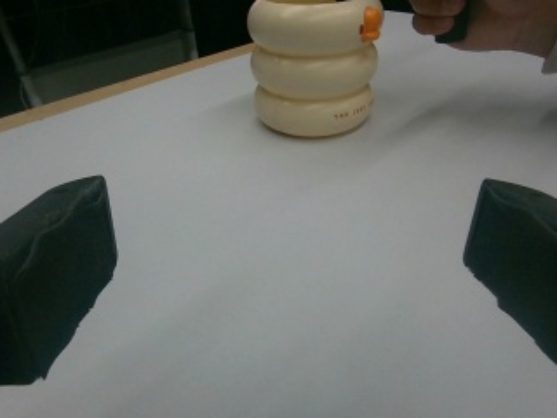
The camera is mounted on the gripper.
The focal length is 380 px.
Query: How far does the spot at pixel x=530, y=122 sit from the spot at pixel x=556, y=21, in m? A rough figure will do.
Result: roughly 0.08 meters
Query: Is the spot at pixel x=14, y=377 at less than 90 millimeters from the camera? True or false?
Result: true
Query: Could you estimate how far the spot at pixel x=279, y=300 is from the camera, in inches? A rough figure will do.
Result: The spot at pixel x=279, y=300 sits about 7 inches away.
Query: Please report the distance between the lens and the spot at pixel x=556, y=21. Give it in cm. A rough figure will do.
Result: The camera is 28 centimeters from the spot at pixel x=556, y=21.
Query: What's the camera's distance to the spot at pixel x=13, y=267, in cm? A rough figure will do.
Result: 6 centimeters.
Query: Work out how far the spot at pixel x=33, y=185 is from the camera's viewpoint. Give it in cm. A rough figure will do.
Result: Roughly 28 centimeters.
